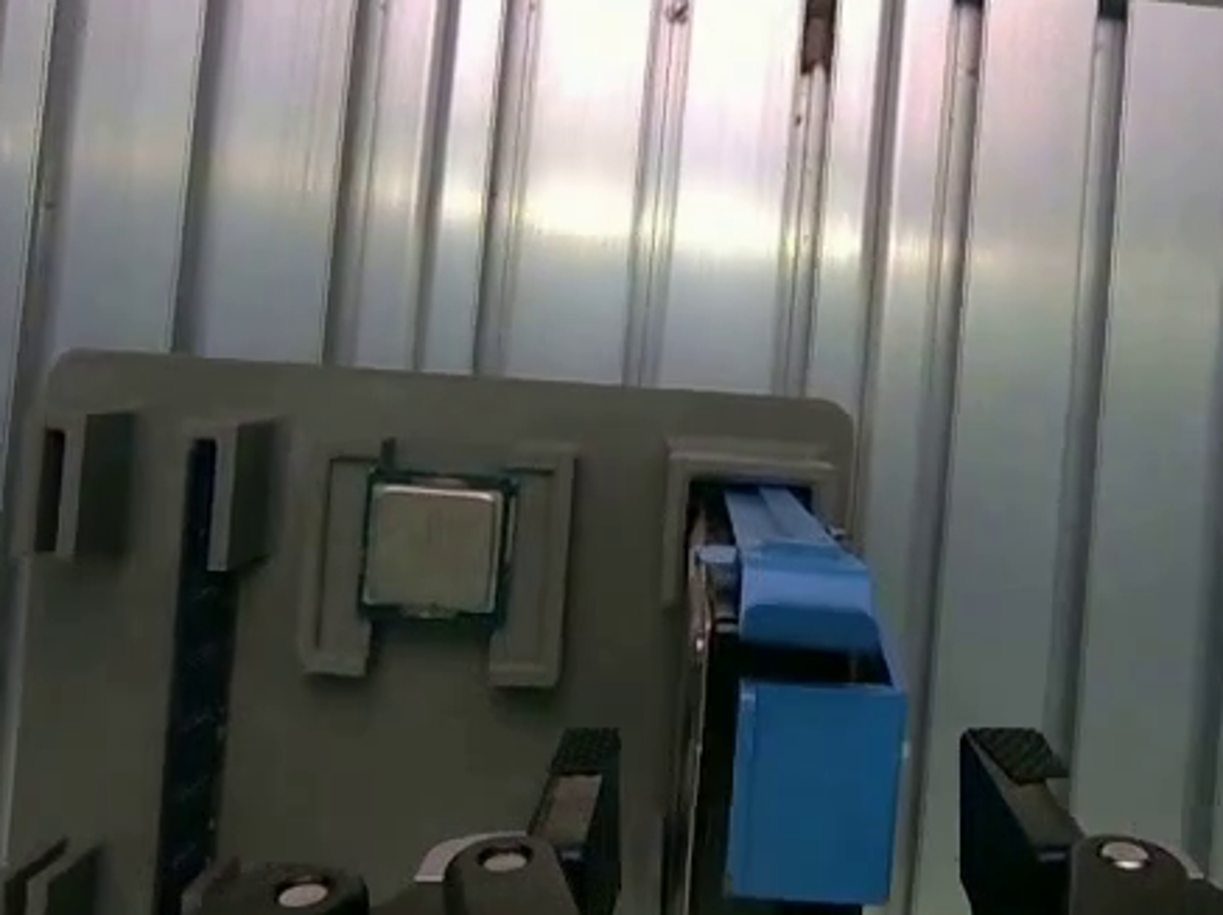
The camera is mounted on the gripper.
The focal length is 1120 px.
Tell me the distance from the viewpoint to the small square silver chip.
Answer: approximately 27.2 centimeters
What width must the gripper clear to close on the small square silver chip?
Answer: approximately 3.2 centimeters
